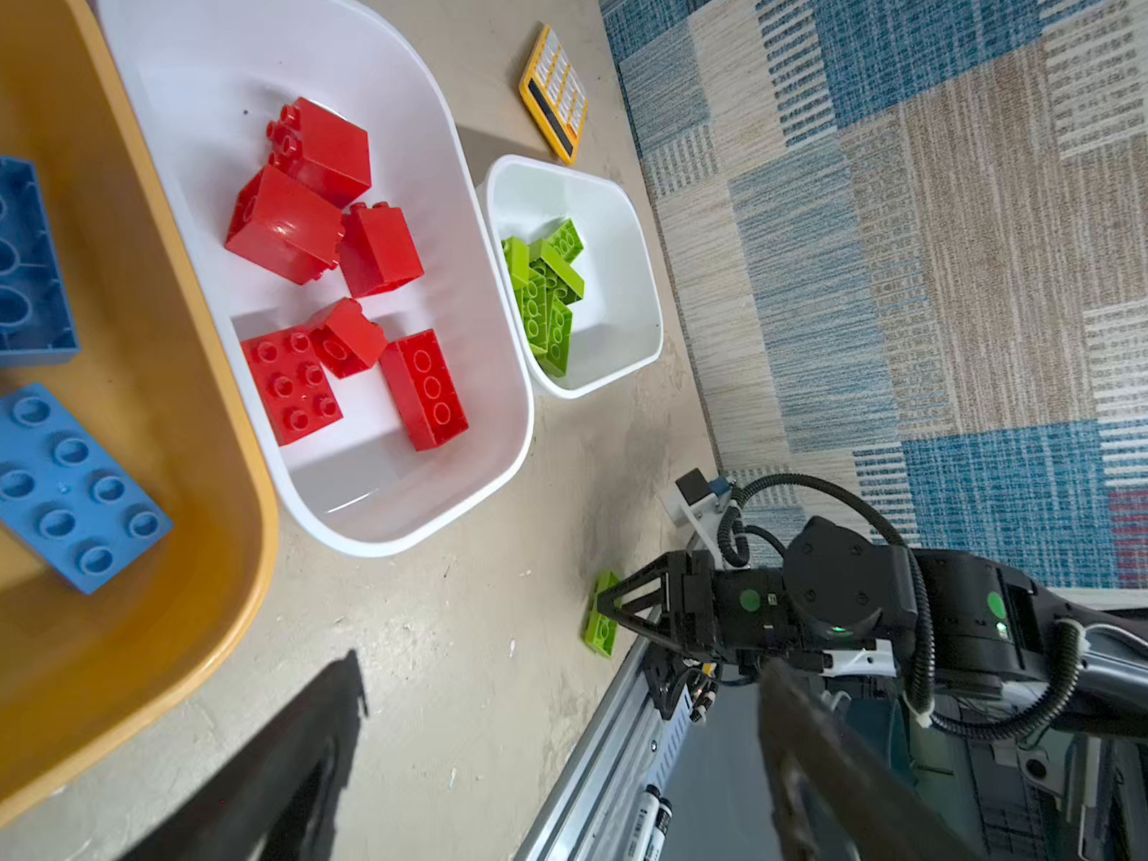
The answer for where the blue lego at (17, 453) is vertically in the image relative to the yellow calculator at (552, 92) is down.
In image terms, the vertical direction the blue lego at (17, 453) must move to reach the yellow tub at (36, 672) is down.
As the camera sees it, getting the small red lego at (412, 360) to the yellow tub at (36, 672) takes a move of 0.090 m to the left, 0.113 m down and 0.126 m back.
If the robot picked up the yellow calculator at (552, 92), it would carry it to the yellow tub at (36, 672) by moving it to the left in the frame.
